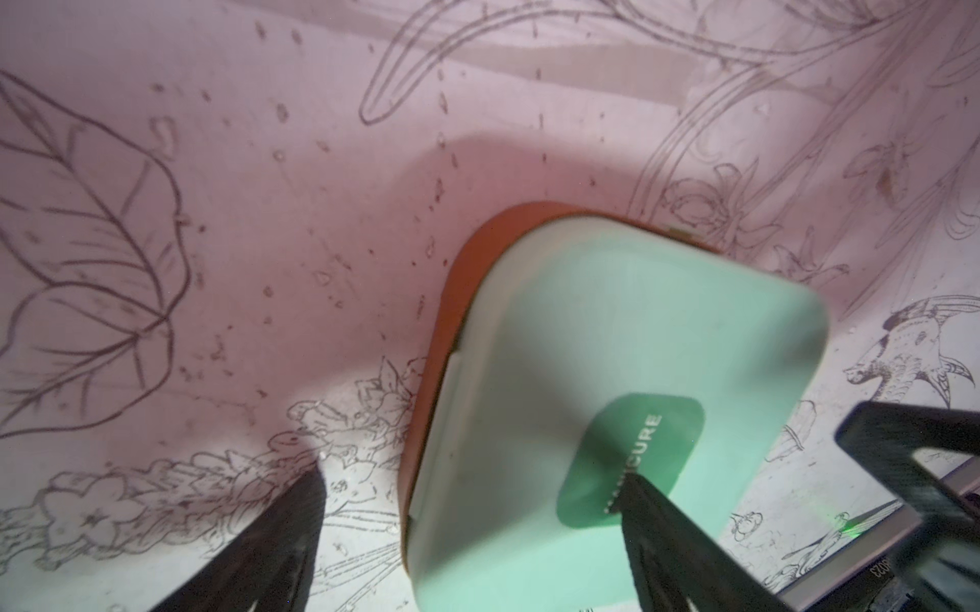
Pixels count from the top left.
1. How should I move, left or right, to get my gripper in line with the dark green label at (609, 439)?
For the dark green label at (609, 439), it's right.
